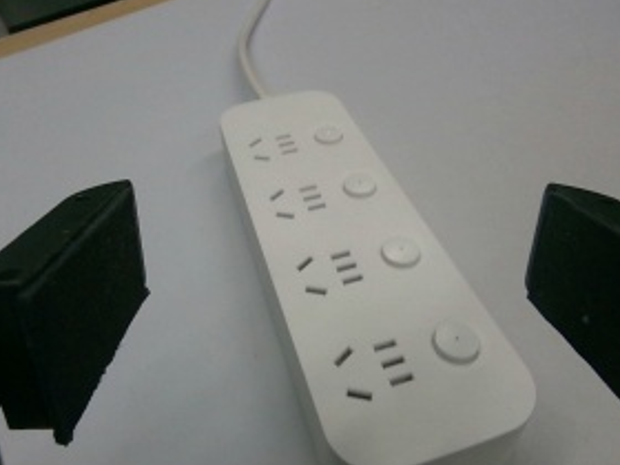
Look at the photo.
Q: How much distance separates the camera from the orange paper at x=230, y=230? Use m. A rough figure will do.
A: orange paper not found
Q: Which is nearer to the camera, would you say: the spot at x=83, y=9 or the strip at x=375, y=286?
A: strip at x=375, y=286
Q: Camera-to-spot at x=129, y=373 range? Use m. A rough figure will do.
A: 0.19
